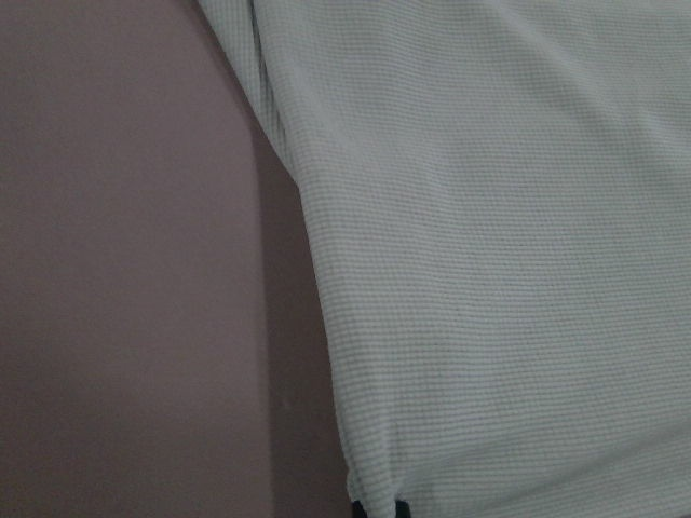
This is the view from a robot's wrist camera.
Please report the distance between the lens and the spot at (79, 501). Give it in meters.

0.149

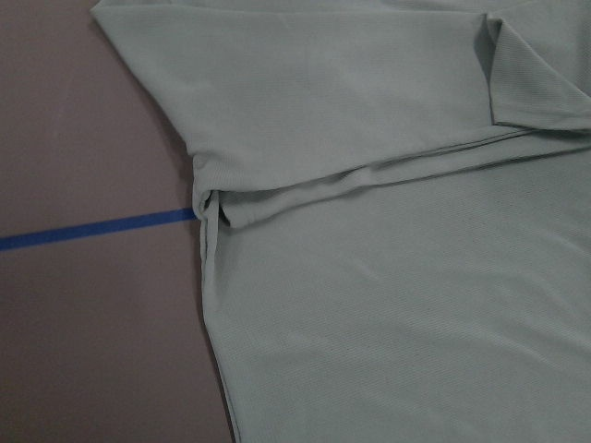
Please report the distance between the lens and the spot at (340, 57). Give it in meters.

0.401

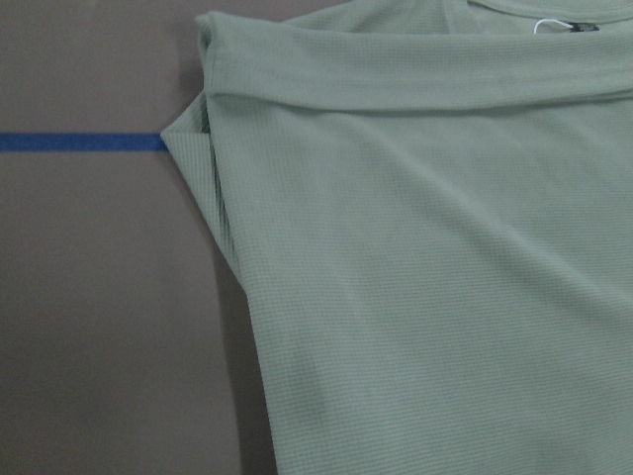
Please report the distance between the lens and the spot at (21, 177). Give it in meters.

0.214

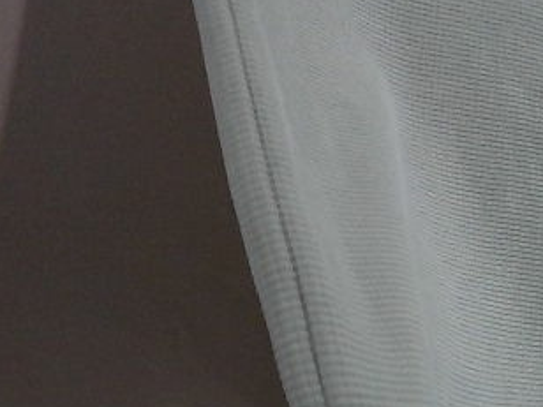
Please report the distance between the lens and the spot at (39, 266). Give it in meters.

0.245

